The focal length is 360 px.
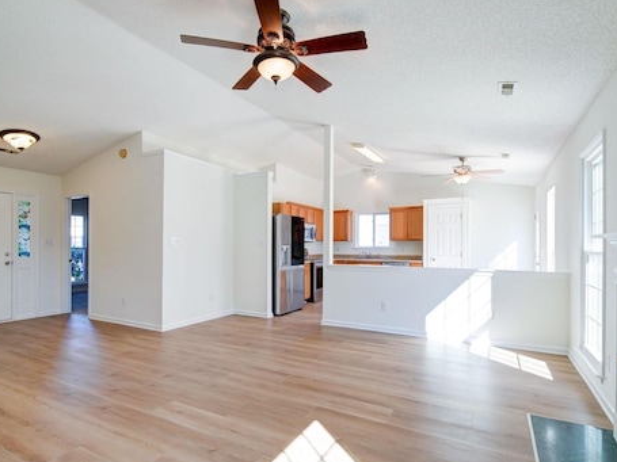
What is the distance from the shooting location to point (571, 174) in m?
3.92

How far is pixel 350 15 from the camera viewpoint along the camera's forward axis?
2.54 meters

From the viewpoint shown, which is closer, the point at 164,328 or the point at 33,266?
the point at 164,328

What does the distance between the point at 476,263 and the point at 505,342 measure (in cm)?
390

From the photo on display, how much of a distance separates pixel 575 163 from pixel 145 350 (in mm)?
5104

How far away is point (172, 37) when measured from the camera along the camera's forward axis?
130 inches

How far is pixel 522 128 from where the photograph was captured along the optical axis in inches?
159

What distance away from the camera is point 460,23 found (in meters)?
2.41

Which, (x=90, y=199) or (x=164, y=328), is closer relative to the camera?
(x=164, y=328)

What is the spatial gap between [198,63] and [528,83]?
124 inches

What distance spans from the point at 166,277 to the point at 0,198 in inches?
125

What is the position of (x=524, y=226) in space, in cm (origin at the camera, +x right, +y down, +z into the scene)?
(456, -7, 757)

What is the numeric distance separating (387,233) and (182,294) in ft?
17.2

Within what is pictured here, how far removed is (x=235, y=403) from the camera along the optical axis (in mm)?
2711

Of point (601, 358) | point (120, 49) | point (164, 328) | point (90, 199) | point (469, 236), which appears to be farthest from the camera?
point (469, 236)

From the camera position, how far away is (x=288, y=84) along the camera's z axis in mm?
4050

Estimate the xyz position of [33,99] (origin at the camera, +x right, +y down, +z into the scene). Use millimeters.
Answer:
(-3151, -1496, 4115)

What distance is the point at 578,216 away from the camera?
3581mm

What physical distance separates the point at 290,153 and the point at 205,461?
19.2ft

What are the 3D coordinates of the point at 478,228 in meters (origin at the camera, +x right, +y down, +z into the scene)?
(3.71, -0.04, 7.82)

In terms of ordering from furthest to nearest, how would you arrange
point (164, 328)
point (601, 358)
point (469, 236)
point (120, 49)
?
point (469, 236), point (164, 328), point (120, 49), point (601, 358)

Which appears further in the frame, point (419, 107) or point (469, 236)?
point (469, 236)

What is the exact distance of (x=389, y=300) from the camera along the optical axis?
4.94 m
